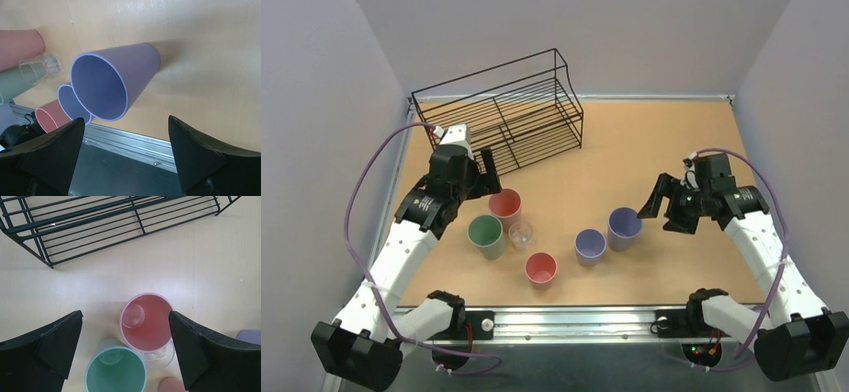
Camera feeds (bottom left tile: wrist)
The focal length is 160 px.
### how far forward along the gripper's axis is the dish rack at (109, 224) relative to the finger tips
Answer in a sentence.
Along the tool axis, the dish rack at (109, 224) sits beyond the tool tip by 26.2 cm.

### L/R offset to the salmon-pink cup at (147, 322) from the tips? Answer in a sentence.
I need to move sideways to line up with the salmon-pink cup at (147, 322), and the move is 3.8 cm to the right.

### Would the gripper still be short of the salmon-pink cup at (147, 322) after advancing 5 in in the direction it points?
no

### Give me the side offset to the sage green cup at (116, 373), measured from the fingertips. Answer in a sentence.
Compared with the fingertips, the sage green cup at (116, 373) sits off to the side by 2.4 cm to the left.

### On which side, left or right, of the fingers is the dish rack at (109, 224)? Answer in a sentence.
Compared with the jaws, the dish rack at (109, 224) is off to the left.

